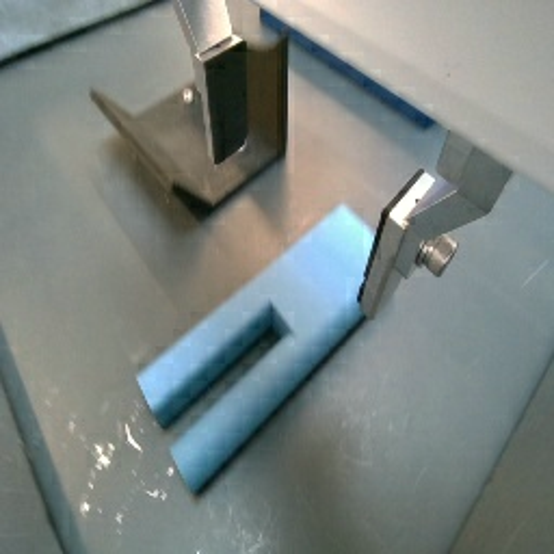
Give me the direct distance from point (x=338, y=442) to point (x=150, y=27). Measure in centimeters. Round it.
Best guess: 41 cm.

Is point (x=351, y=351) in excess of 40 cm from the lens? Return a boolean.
False

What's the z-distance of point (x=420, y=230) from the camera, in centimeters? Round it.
Point (x=420, y=230) sits about 10 cm away.

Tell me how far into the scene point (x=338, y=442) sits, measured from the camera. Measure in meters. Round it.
Roughly 0.17 m.

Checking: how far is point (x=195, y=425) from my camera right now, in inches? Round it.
6 in from the camera.

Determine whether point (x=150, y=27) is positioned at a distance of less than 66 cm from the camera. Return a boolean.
True

